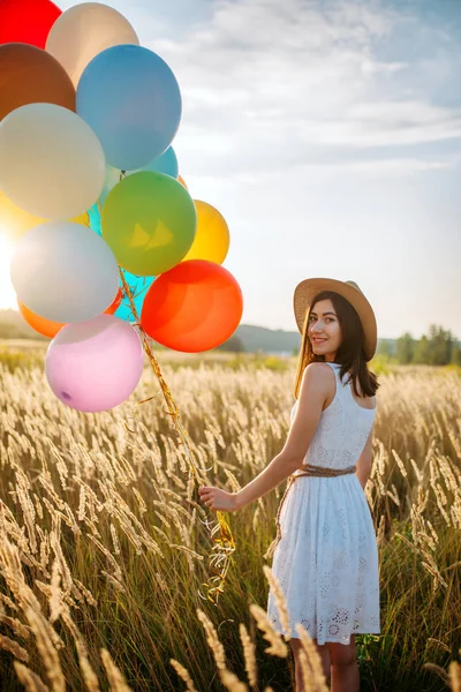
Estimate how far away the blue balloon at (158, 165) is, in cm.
251.6
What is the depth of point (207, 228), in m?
2.697
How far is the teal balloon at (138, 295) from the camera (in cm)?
253.1
